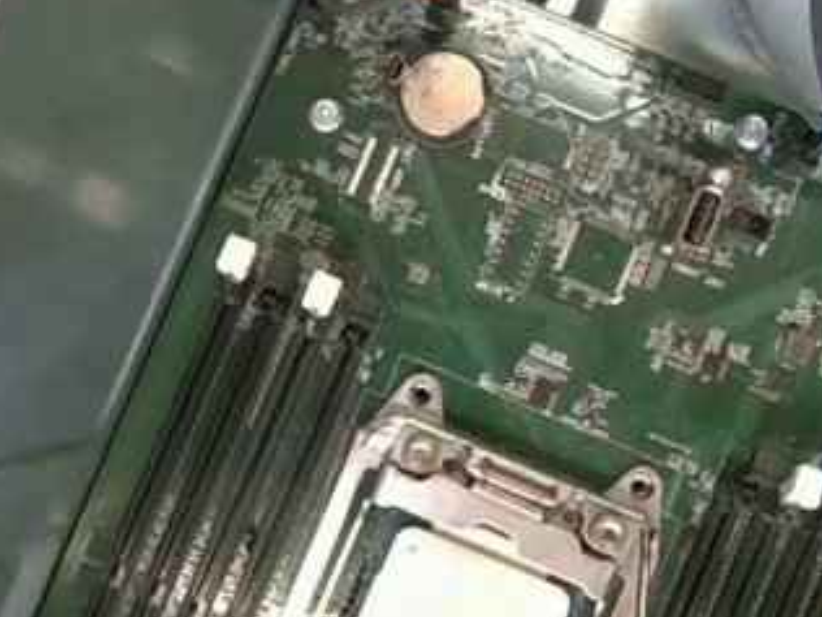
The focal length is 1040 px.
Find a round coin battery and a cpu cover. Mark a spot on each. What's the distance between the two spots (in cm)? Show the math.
Round coin battery: pixel (440, 87), depth ≈ 24.0 cm
Cpu cover: pixel (609, 527), depth ≈ 23.3 cm
Gap in the image plane ≈ 10.7 cm
Depth gap = 24.0 − 23.3 = 0.7 cm
Distance = √(gap in the image plane² + depth gap²) = √(10.7² + 0.7²) = 10.7 cm
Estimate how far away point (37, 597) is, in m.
0.243
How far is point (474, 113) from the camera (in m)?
0.240
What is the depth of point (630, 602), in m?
0.238
